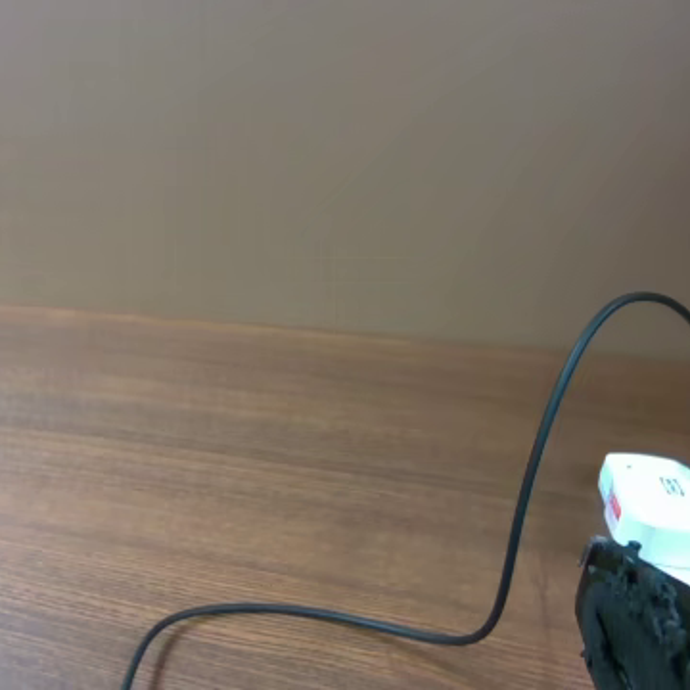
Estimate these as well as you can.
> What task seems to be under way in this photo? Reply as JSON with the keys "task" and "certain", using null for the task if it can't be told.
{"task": null, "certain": false}
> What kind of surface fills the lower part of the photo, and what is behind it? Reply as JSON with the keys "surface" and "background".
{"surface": "brown wood-grain surface", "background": "plain grey-brown panel or wall"}
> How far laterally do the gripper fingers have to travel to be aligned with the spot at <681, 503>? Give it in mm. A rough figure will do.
The left/right displacement of the spot at <681, 503> relative to the tool tip is 198 mm to the right.
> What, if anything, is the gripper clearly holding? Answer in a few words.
Nothing that can be clearly seen
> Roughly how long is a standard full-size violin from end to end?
A full-size violin is about 60 centimetres long.
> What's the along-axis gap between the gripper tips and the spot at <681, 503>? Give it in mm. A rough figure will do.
The remaining forward travel before the fingers are even with the spot at <681, 503> is 177 mm.
